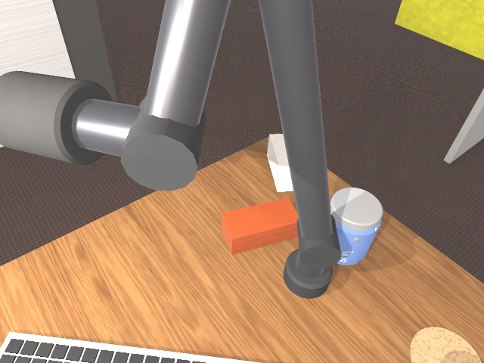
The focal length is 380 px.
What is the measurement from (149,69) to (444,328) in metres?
2.214

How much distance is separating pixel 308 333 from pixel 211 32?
16.40 inches

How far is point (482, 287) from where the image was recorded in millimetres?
568

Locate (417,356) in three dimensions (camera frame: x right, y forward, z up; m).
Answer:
(0.227, 0.486, -0.227)

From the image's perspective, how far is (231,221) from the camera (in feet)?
1.907

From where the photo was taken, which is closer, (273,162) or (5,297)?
(5,297)

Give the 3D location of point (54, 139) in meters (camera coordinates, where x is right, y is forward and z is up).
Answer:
(-0.137, 0.273, 0.031)

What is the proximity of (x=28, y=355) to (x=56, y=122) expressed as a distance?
34.0cm

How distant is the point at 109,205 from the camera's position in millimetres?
1540

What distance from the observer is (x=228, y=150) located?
1.823 metres

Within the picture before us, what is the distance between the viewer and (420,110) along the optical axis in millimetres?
2153

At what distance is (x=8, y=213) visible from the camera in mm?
1486

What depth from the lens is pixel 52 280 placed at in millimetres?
544

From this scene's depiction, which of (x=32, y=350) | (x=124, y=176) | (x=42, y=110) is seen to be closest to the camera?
(x=42, y=110)

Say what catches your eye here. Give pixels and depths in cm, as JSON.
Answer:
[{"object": "jar", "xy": [355, 222], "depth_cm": 51.6}]

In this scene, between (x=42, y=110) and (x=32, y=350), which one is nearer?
(x=42, y=110)

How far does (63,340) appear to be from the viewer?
0.471m

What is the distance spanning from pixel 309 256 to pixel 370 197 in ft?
0.479
